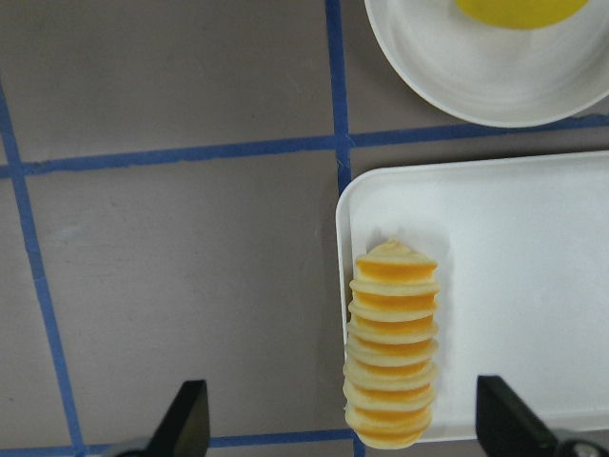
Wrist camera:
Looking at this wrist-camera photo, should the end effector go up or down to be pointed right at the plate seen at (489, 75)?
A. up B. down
A.
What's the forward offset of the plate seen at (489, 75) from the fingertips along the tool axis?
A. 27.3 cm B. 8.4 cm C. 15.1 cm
C.
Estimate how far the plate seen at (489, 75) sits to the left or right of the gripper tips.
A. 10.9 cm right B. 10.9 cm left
A.
